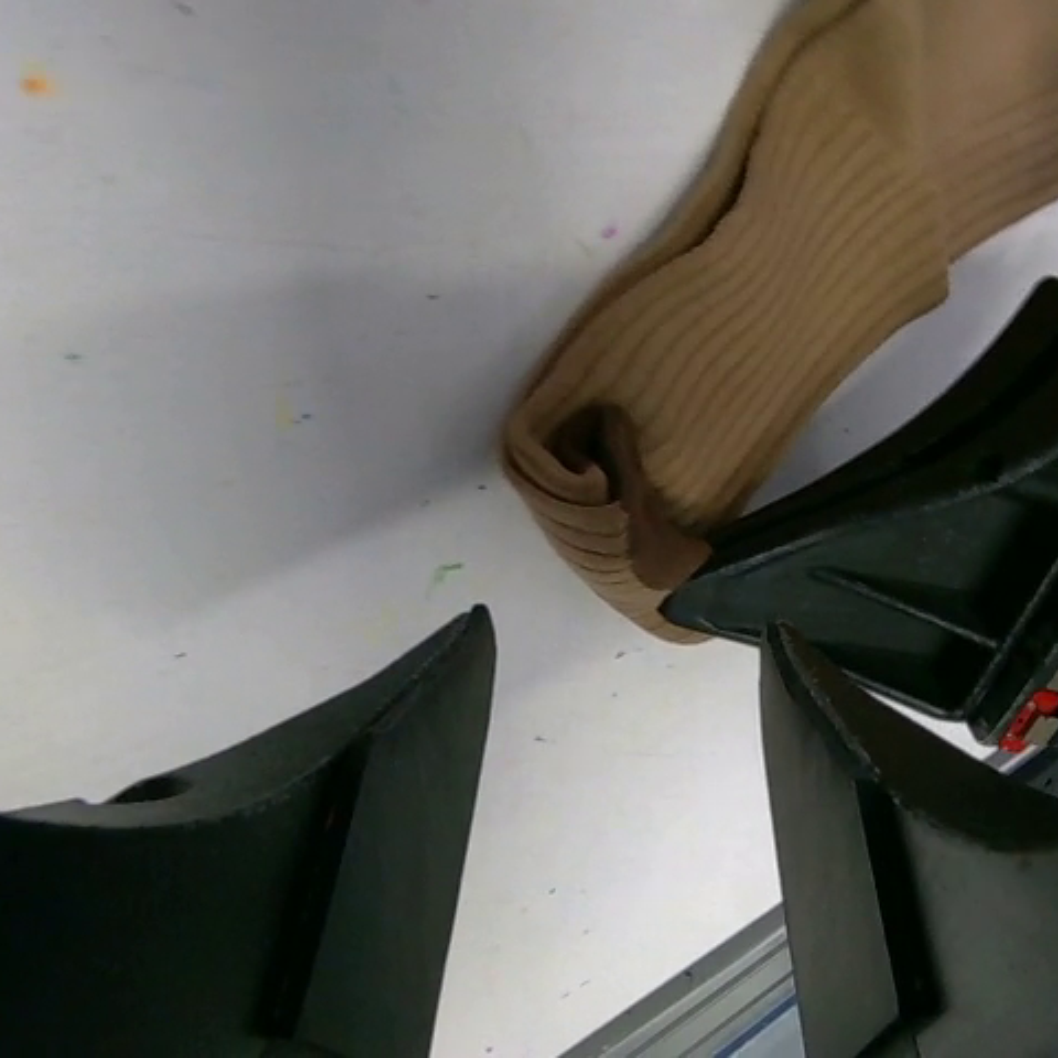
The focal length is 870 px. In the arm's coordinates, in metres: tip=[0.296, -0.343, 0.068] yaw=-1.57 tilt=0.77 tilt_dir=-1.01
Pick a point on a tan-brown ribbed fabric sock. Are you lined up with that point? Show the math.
Tan-brown ribbed fabric sock: at (895, 131)
Going straight down, the gripper lands at: (469, 517)
Error right in the image: about 0.108 m
Error up in the image: about 0.074 m
Image right, in the arm's axes = (cos(yaw), sin(yaw)) = (cos(-1.57), sin(-1.57)) = (0.001, -1.000)
Image up, in the arm's axes = (-sin(yaw), cos(yaw)) = (1.000, 0.001)
Move = error right * image right + error up * image up = 0.108 * (0.001, -1.000) + 0.074 * (1.000, 0.001) = (0.074, -0.108) m
New position = tip + move = (0.296, -0.343) + (0.074, -0.108) = (0.370, -0.451) m
Length of the move = sqrt(0.074^2 + (-0.108)^2) = 0.131 m
Lined up (within 0.02 m)? 0.131 >= 0.02, so no
